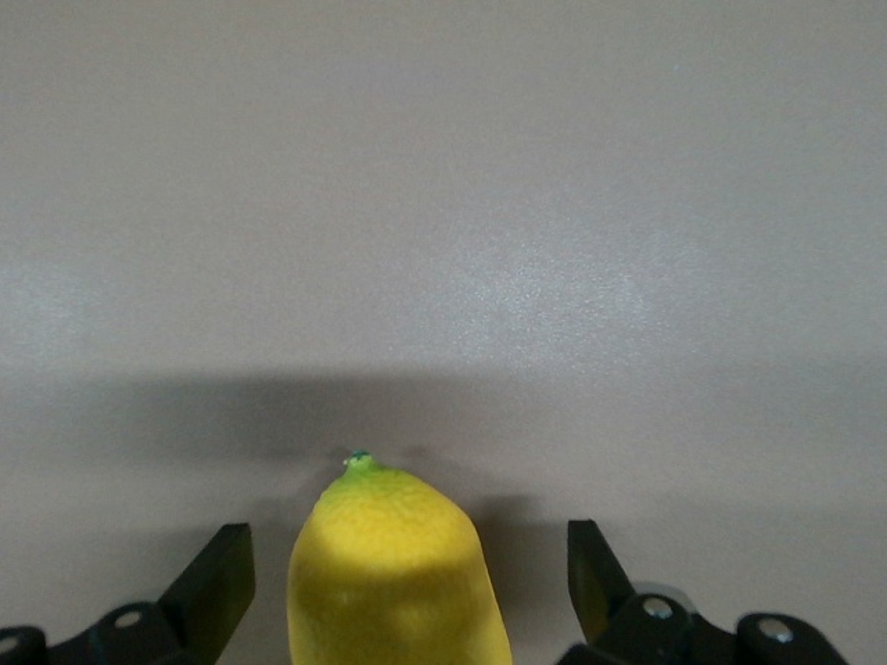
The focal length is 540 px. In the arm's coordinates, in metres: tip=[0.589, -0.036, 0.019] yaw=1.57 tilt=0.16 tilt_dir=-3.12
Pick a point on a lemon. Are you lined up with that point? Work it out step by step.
Lemon: at (390, 588)
Where the gripper would land: (411, 529)
Offset right in the picture ≈ -0.004 m
Offset up in the picture ≈ -0.006 m
Picture right, in the arm's axes = (cos(yaw), sin(yaw)) = (cos(1.57), sin(1.57)) = (0.001, 1.000)
Picture up, in the arm's axes = (-sin(yaw), cos(yaw)) = (-1.000, 0.001)
Move = offset right · picture right + offset up · picture up = -0.004 · (0.001, 1.000) + (-0.006) · (-1.000, 0.001) = (0.006, -0.004) m
Target = tip + move = (0.589, -0.036) + (0.006, -0.004) = (0.595, -0.040) m
Length of the move = √(0.006² + (-0.004)²) = 0.007 m
Lined up (within 0.02 m)? 0.007 < 0.02, so yes
